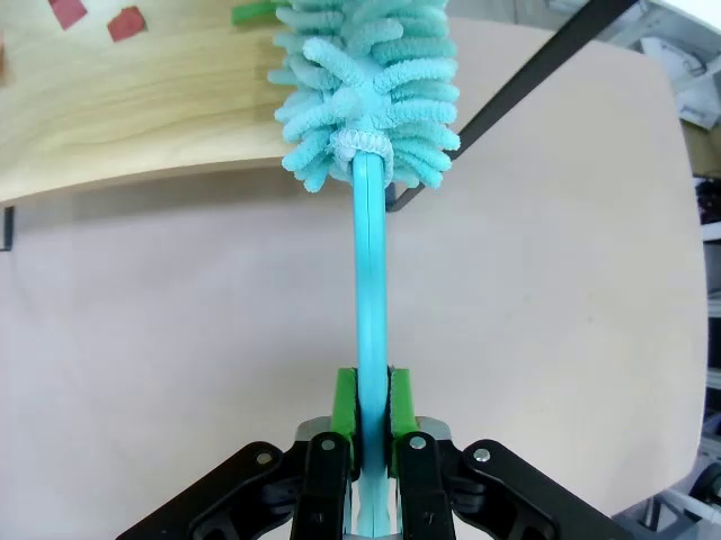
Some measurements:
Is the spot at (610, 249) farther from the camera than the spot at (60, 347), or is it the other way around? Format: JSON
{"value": "spot at (610, 249)"}
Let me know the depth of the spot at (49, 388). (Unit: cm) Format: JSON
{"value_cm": 30.9}
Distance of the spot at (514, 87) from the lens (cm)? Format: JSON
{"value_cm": 11.6}
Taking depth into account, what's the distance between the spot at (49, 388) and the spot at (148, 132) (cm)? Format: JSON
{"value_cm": 30.6}
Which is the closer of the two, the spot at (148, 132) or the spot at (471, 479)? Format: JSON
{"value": "spot at (471, 479)"}
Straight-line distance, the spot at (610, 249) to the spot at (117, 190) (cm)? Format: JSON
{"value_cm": 50.4}
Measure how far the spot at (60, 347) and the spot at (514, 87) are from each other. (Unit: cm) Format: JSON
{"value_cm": 41.6}
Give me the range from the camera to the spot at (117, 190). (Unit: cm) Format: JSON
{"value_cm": 32.6}
